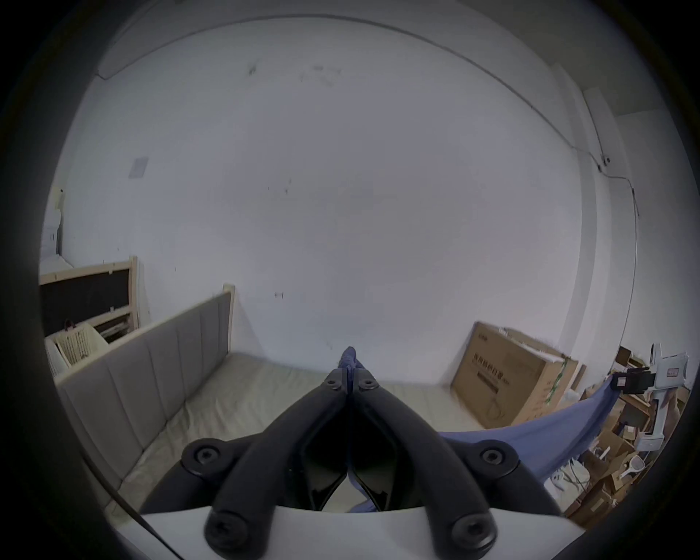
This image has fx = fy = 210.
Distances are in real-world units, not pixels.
line length point (411, 384) to point (322, 325)	0.699 m
point (404, 310) distance to camera	1.137 m
depth at point (322, 325)	1.109 m
estimated depth of point (411, 384)	1.193 m
closer to viewer point (279, 159) vs point (442, 349)	Point (279, 159)
lens-to-point (336, 303) distance	1.099 m
